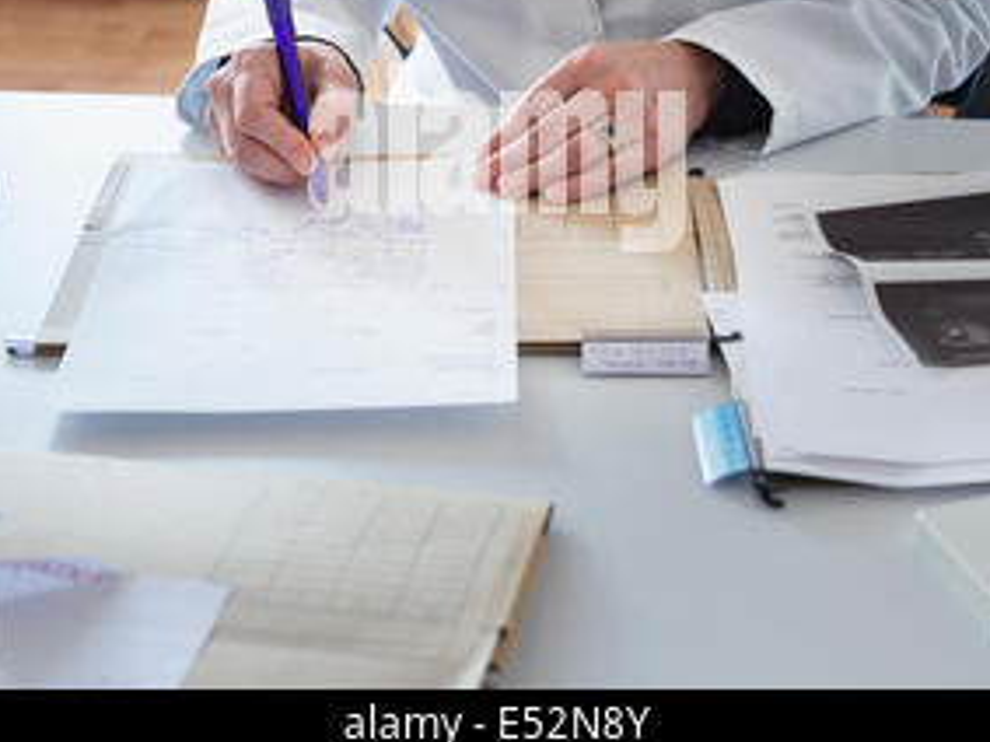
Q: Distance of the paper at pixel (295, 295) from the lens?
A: It's roughly 1.16 metres from the lens.
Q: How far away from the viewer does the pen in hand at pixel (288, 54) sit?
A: About 1.29 metres.
